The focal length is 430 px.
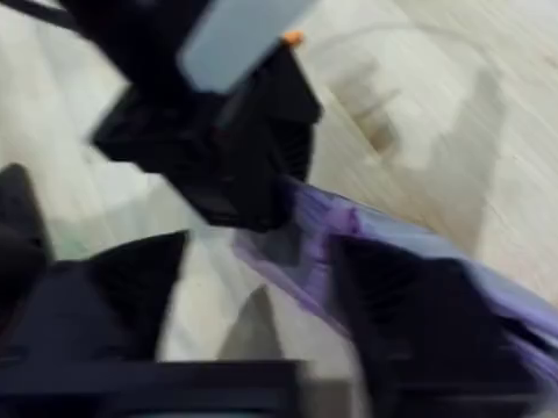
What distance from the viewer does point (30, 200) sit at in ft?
1.30

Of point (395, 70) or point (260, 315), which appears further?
point (395, 70)

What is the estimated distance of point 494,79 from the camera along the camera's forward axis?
340mm

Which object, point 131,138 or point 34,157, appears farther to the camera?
point 34,157

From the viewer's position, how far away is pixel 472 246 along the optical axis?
30.6 cm

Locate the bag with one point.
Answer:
(422, 251)

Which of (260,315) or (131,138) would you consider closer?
(131,138)

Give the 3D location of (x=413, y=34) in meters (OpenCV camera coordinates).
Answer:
(0.114, -0.149, 0.367)

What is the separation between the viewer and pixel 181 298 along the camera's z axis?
0.34 metres

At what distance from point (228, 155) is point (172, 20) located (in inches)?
2.20

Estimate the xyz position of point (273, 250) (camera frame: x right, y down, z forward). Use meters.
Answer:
(-0.004, 0.027, 0.283)

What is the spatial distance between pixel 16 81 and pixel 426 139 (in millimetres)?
432

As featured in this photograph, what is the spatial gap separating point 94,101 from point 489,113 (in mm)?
361

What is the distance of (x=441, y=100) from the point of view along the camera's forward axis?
34.4 cm

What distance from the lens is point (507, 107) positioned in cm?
33.1

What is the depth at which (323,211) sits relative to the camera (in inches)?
9.17

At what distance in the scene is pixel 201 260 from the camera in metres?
0.35

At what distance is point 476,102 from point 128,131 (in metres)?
0.28
